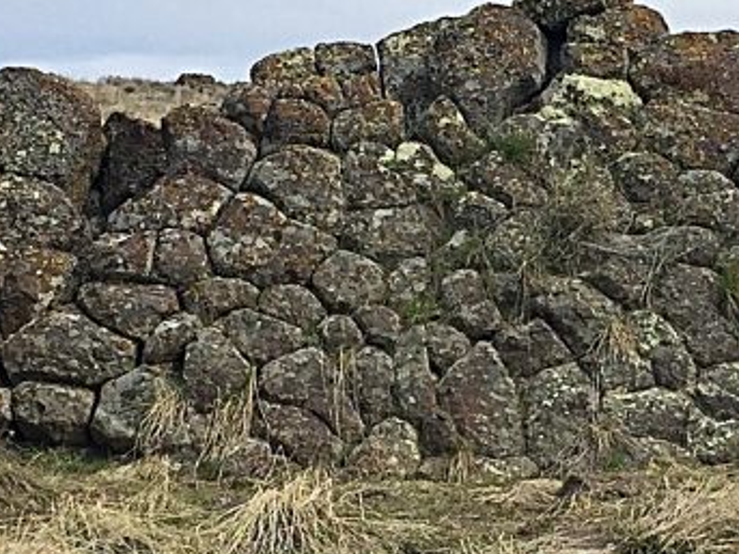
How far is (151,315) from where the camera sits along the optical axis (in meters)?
7.23

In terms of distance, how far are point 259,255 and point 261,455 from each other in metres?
1.01

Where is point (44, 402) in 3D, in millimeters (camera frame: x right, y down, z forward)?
(-1368, 525, 7064)

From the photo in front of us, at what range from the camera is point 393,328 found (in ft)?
23.9

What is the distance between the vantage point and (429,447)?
7.05 metres

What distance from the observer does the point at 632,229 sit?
774cm

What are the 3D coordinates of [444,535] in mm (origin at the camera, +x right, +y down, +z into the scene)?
(273, 934, 6067)

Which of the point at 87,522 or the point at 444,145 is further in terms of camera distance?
the point at 444,145

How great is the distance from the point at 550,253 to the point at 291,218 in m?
1.19

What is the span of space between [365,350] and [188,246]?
0.93m

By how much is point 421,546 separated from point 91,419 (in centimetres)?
177

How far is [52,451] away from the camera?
707 cm

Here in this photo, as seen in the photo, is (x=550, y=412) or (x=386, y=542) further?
(x=550, y=412)

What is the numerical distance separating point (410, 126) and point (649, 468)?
2083 mm

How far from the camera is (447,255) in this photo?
7610 mm

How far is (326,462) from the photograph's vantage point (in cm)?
691

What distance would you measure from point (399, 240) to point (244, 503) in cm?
170

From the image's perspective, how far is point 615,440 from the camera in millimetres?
7106

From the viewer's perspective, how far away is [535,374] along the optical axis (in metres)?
7.28

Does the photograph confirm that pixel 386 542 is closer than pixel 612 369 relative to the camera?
Yes

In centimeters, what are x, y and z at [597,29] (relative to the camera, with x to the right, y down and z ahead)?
(114, -124, 832)
